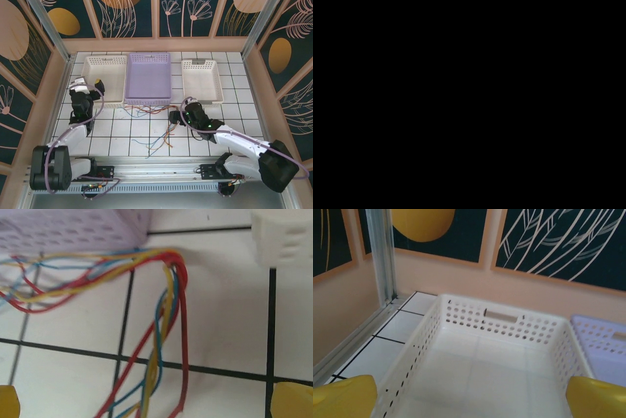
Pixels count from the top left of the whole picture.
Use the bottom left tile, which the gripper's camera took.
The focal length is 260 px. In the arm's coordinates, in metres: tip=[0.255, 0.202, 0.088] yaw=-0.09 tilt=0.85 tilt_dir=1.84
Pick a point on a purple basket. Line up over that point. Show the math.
Purple basket: pixel (60, 220)
Where the gripper would land: (191, 392)
Gap right in the image: about -0.068 m
Gap up in the image: about 0.110 m
Image right, in the arm's axes = (cos(yaw), sin(yaw)) = (cos(-0.09), sin(-0.09)) = (0.996, -0.090)
Image up, in the arm's axes = (-sin(yaw), cos(yaw)) = (0.090, 0.996)
Move = gap right * image right + gap up * image up = -0.068 * (0.996, -0.090) + 0.110 * (0.090, 0.996) = (-0.058, 0.116) m
Target = tip + move = (0.255, 0.202) + (-0.058, 0.116) = (0.197, 0.318) m
Distance to move = sqrt((-0.058)^2 + 0.116^2) = 0.130 m
Lined up to begin with (within 0.02 m)? 0.130 >= 0.02, so no
